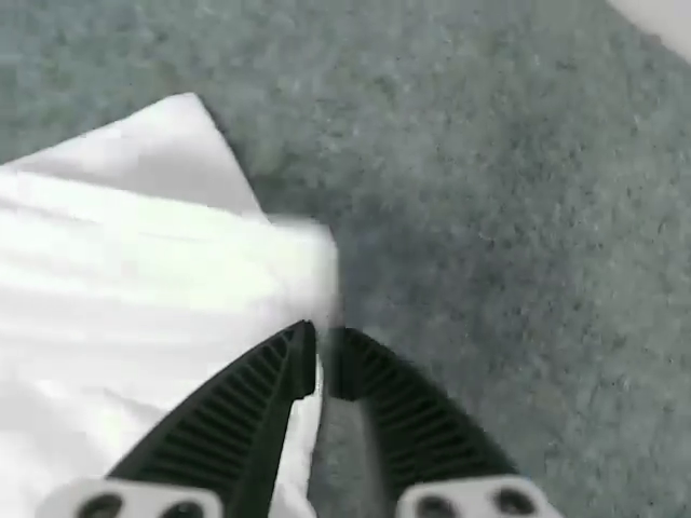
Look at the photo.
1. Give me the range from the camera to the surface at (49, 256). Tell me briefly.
6.3 inches or so.
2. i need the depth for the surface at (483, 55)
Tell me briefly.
8.8 inches from the camera.
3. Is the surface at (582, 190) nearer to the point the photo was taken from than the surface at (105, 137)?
Nope
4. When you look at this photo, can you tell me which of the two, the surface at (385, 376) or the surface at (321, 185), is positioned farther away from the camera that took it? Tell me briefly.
Probably the surface at (321, 185).
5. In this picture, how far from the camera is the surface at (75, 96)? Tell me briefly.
Close to 7.2 inches.
